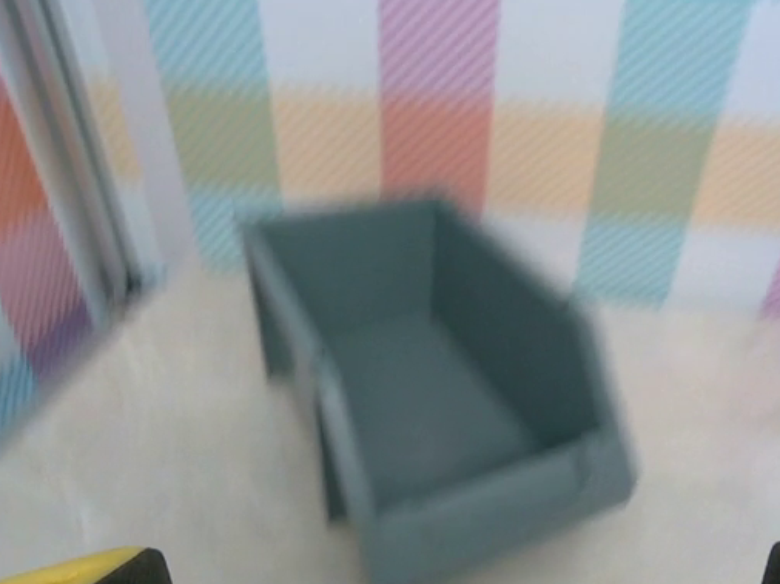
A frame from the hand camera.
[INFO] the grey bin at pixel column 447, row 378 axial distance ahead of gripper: 0.33 metres
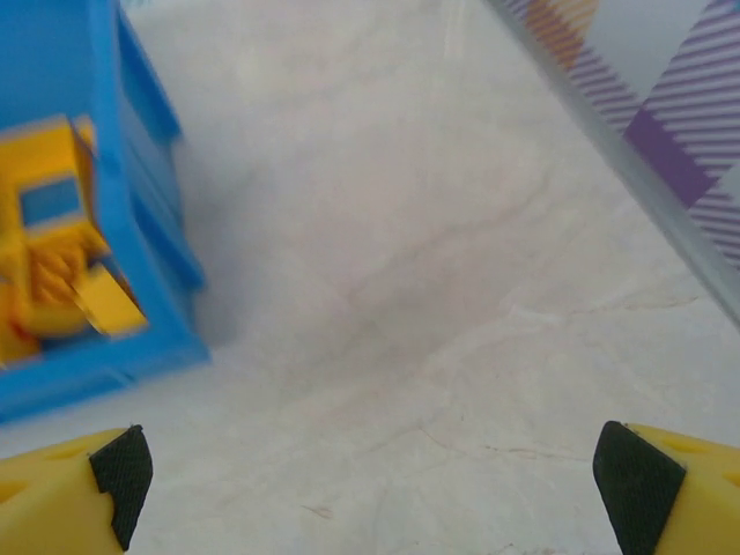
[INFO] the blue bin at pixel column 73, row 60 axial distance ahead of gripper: 0.27 metres
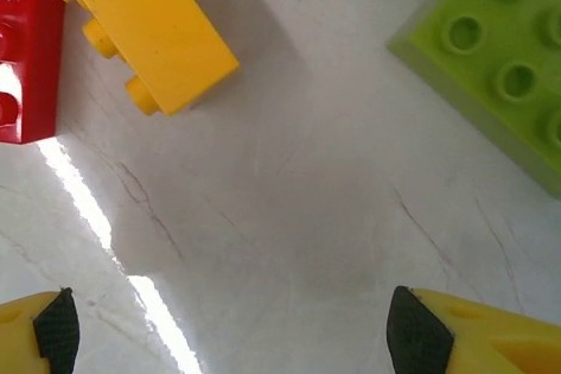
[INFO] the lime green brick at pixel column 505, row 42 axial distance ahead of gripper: 0.04 metres
